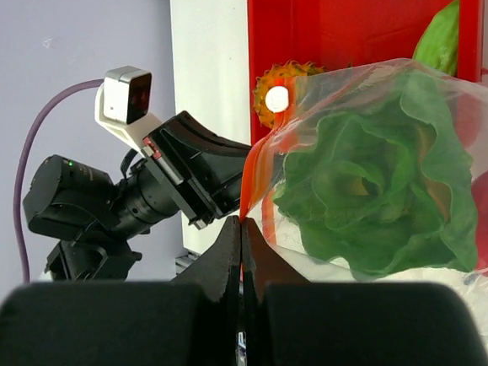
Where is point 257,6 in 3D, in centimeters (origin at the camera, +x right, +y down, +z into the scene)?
(2.0, -25.6, 47.4)

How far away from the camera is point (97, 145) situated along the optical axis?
780 millimetres

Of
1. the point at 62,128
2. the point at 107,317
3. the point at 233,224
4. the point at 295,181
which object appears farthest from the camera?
the point at 62,128

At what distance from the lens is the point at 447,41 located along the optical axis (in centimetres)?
30.3

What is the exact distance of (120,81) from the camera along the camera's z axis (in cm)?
27.0

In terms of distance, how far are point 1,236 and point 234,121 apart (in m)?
0.53

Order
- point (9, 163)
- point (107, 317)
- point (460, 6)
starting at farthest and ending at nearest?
point (9, 163), point (460, 6), point (107, 317)

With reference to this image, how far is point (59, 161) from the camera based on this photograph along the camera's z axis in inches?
11.28

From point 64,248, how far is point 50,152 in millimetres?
462

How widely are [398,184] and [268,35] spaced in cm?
38.1

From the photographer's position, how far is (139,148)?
11.37 inches

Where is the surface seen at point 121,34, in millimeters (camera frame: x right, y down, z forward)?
(-301, -362, 800)

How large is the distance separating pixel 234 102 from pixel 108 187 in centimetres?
38.2

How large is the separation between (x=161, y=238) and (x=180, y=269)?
10.0cm

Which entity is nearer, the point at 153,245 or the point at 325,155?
the point at 325,155

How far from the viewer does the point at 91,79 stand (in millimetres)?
763

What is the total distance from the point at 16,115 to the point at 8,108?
0.02 meters

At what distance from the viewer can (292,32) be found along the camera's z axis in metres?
0.51

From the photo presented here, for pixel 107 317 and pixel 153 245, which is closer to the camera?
pixel 107 317

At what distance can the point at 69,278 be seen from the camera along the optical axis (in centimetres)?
34.3

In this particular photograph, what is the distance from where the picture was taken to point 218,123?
69.8cm

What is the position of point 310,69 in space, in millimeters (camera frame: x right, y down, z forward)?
(83, -142, 410)

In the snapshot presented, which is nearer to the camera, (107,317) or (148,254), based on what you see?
(107,317)
